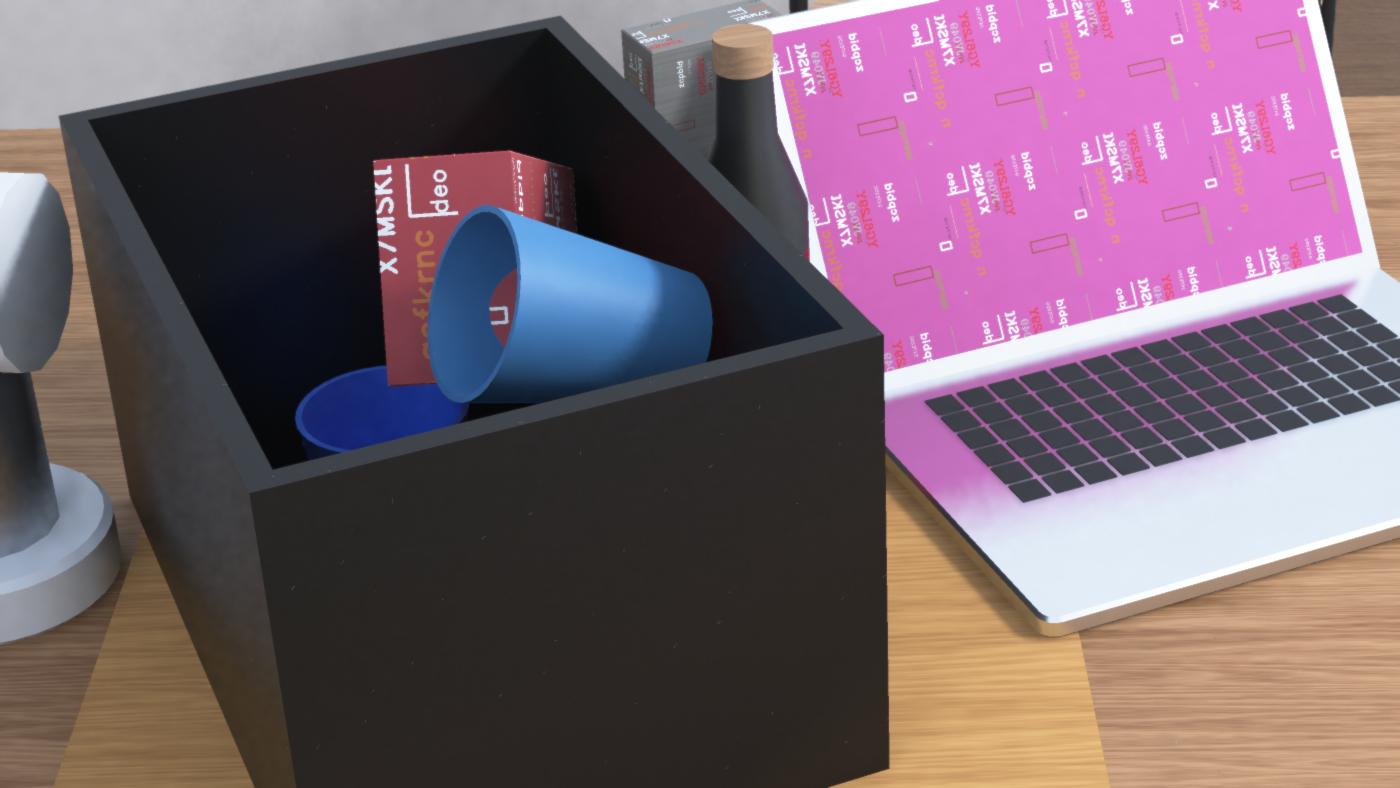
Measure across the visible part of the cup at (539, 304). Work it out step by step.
Real size ≈ 12.6 cm
Opposite edges: (429, 304), (710, 304)
Size in the image = 710 − 429 = 281 px
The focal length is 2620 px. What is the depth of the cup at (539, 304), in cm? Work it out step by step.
Distance from the camera = focal length × real size ÷ size in the image = 2620 × 12.6 ÷ 281 = 117.5 cm
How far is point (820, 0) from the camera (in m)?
2.686
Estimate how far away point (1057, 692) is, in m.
1.199
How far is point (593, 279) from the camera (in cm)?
112.7
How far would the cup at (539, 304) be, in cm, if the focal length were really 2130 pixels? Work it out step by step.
Distance from the camera = focal length × real size ÷ size in the image = 2130 × 12.6 ÷ 281 = 95.5 cm
